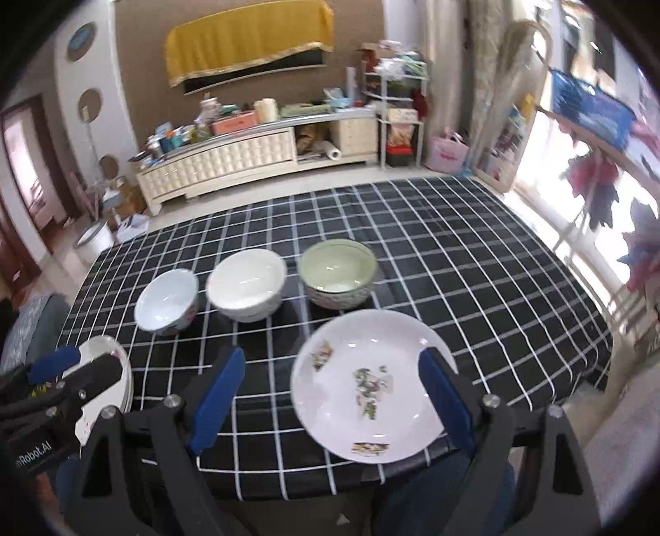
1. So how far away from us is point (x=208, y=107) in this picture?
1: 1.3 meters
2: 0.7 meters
1
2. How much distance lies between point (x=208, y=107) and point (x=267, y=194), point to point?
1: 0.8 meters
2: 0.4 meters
1
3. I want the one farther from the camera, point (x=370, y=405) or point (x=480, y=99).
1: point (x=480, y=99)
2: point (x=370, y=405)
1
